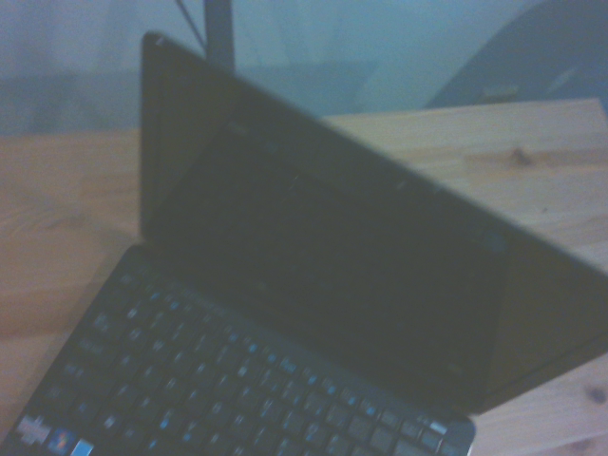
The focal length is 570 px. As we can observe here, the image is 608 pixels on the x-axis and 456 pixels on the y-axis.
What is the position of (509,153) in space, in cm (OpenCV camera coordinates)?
(20.0, -7.8, 55.6)

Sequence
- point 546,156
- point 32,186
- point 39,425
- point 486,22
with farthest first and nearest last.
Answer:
point 486,22 → point 546,156 → point 32,186 → point 39,425

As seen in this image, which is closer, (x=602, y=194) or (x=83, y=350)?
(x=83, y=350)

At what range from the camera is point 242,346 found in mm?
427

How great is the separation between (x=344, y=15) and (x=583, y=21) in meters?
0.396

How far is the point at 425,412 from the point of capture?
17.03 inches

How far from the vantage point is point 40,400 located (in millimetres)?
385

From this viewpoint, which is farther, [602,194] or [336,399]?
[602,194]

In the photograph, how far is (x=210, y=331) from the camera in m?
0.427

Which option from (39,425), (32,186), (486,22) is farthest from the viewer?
(486,22)

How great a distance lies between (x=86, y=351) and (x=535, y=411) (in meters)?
0.345

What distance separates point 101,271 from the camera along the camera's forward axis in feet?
1.458

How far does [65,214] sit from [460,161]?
35.3 cm

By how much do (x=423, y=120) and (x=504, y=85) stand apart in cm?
54.4

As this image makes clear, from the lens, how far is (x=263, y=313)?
44.0 centimetres

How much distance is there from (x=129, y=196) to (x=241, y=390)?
0.184 meters

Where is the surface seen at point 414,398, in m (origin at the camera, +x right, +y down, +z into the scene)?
(0.085, 0.124, 0.435)

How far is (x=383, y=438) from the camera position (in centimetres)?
41.9

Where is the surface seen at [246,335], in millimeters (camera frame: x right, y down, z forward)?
(-41, 76, 430)

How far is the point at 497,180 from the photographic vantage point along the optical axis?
1.780ft

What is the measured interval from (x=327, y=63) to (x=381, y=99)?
153 mm

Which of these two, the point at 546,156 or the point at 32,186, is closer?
the point at 32,186

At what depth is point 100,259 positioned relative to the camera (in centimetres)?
44.8
